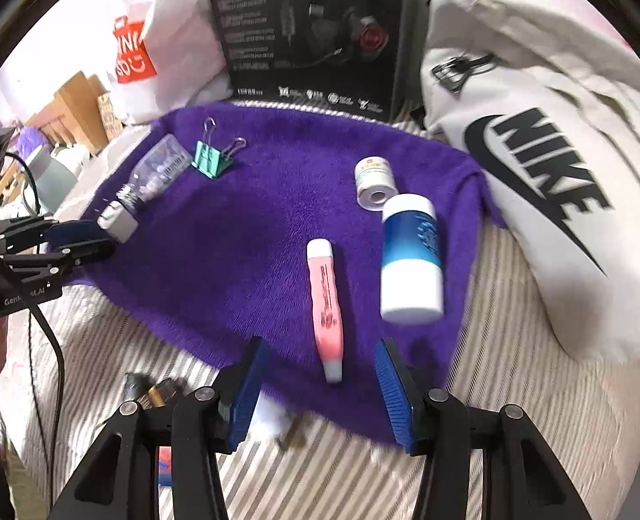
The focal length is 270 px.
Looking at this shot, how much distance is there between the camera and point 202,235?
0.196 metres

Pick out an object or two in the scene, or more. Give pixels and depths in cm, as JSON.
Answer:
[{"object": "pink pen", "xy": [327, 310], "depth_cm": 15.0}, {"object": "small white jar", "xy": [375, 181], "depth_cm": 17.4}]

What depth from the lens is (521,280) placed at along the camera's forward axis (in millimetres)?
166

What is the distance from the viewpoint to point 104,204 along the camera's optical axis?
19.8 cm

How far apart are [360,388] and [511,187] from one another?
0.551 feet

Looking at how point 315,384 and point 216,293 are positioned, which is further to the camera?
point 216,293

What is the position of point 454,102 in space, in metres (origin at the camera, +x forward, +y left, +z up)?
(0.175, -0.113, 0.135)

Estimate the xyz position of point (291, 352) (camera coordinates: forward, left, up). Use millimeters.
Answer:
(151, 17, -55)

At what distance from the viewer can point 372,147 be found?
20.6 cm

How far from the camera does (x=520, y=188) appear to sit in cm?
13.9

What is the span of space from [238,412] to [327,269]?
0.105 metres

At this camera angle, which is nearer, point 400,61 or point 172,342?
point 172,342

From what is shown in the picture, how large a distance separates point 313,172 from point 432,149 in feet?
0.328

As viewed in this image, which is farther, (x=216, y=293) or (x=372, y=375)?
(x=216, y=293)

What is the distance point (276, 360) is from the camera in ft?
0.482

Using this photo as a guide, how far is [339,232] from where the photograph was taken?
0.616ft

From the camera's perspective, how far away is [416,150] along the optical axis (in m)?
0.192

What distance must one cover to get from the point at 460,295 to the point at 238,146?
9.24 inches
